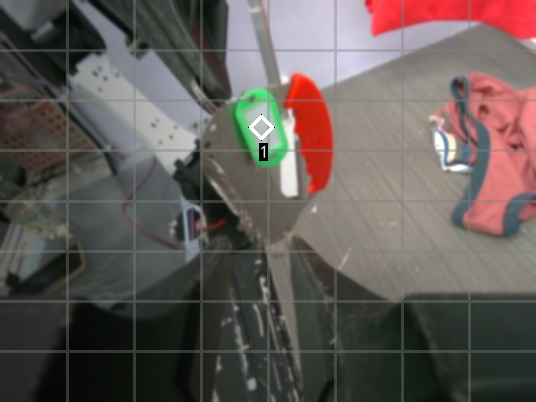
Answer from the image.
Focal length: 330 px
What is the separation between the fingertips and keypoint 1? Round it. Around 6 centimetres to keypoint 1.
